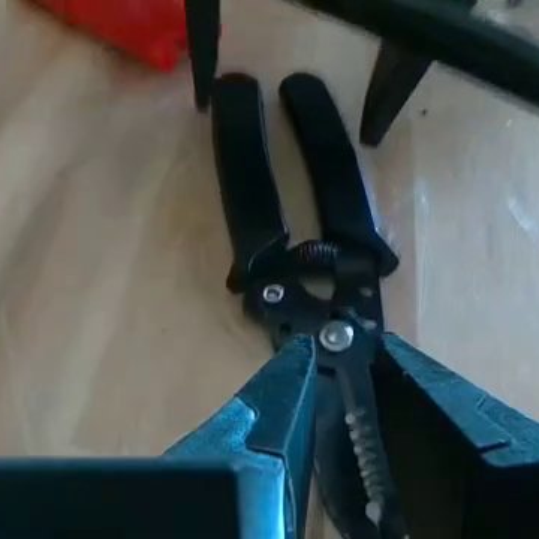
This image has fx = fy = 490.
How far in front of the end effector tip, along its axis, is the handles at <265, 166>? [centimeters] 6.7
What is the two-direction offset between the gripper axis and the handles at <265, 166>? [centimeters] 2.3 to the left and 3.2 up
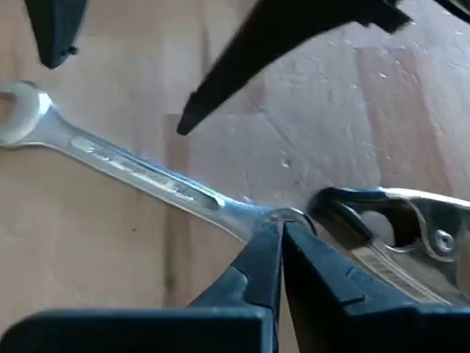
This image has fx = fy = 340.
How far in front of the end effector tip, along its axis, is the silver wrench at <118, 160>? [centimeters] 3.0
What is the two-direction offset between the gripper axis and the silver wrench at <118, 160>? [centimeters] 6.2 to the left and 1.6 up
